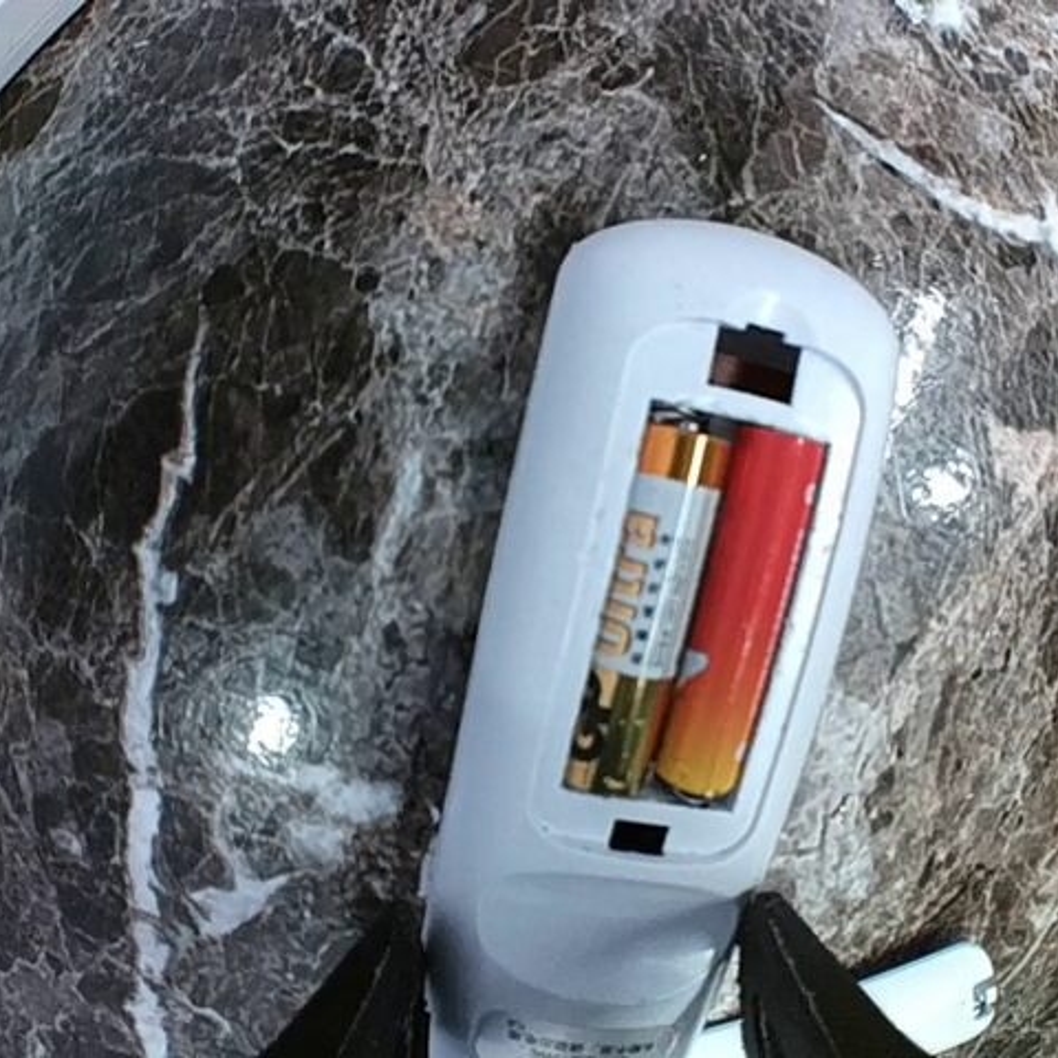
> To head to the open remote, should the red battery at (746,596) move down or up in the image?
up
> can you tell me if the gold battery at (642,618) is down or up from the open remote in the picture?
down
